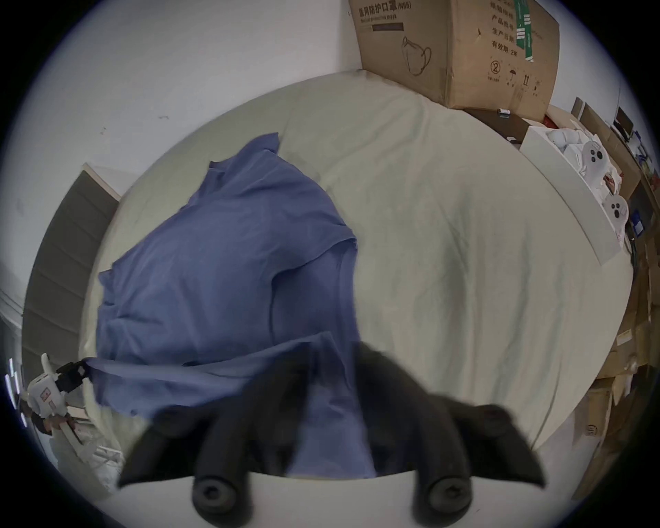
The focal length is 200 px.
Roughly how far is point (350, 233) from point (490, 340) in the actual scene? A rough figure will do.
0.17m

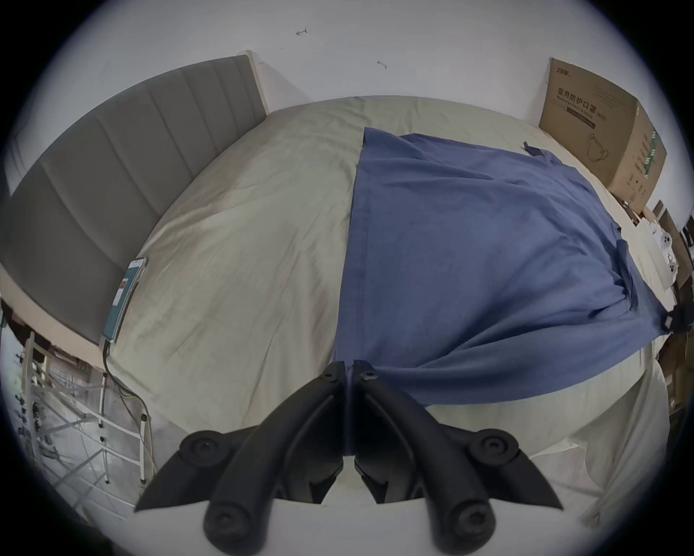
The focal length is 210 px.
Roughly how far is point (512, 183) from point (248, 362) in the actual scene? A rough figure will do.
0.43m

